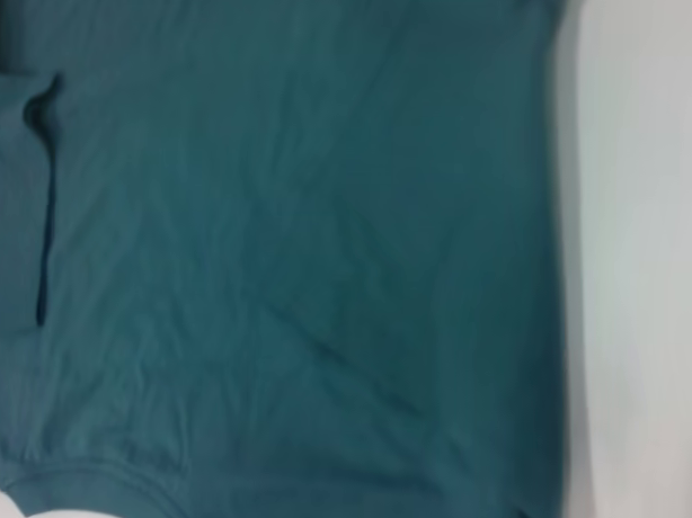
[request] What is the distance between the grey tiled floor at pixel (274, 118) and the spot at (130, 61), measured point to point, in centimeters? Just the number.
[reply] grey tiled floor not visible
[request] Range to the shirt at pixel (295, 248), in centimeters? Just the number.
[reply] 32.5
[request] Check whether the distance from the camera to the spot at (446, 489) exceeds 10 centimetres.
[reply] yes
[request] Along the viewing direction, how far away is the spot at (605, 185), in centimeters? Just the number.
[reply] 24.9
